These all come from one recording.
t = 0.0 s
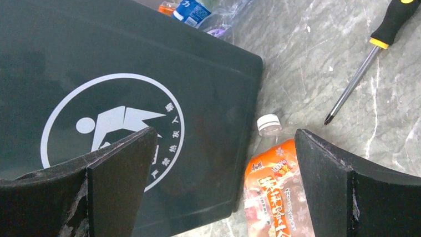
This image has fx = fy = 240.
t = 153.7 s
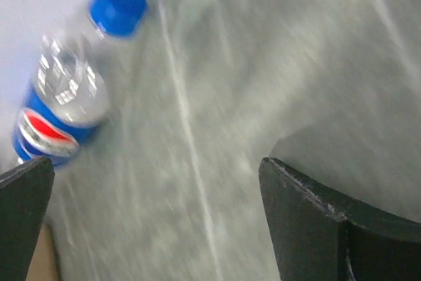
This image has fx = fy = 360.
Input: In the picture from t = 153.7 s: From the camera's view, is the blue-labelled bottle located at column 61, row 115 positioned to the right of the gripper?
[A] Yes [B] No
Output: [B]
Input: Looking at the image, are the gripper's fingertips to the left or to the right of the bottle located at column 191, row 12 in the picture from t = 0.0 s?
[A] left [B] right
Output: [B]
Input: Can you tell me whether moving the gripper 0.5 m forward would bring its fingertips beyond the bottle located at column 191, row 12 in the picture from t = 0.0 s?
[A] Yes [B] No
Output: [A]
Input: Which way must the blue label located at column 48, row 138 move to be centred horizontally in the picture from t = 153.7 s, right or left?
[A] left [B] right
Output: [B]
